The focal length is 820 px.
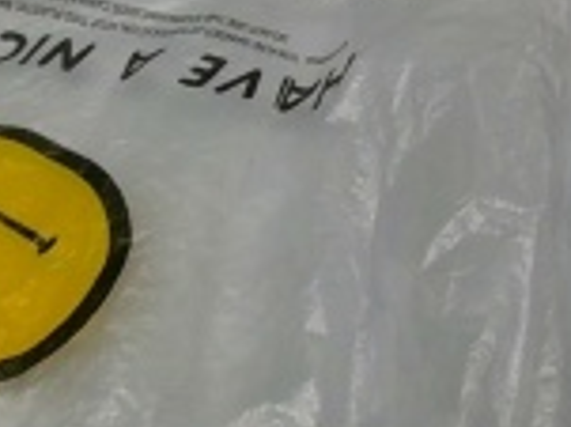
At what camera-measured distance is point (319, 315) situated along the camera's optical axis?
20.3 cm

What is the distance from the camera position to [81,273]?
213mm

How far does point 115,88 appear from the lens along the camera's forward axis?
25.2 cm

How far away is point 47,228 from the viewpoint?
0.729 ft

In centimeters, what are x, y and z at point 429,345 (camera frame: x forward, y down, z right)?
(19.7, 3.2, 3.4)

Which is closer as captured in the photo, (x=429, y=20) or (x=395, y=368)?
(x=395, y=368)

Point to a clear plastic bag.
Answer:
(88, 228)

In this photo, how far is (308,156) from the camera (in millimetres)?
233

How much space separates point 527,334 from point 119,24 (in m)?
0.156

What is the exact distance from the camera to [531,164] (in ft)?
0.752

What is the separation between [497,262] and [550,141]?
44 mm

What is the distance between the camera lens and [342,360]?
19.5 cm

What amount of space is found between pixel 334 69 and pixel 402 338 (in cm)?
8.8

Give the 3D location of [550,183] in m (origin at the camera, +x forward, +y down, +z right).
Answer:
(0.227, -0.008, 0.072)

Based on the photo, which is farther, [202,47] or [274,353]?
[202,47]

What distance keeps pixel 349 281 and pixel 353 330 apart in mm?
14

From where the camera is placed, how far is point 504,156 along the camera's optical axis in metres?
0.229
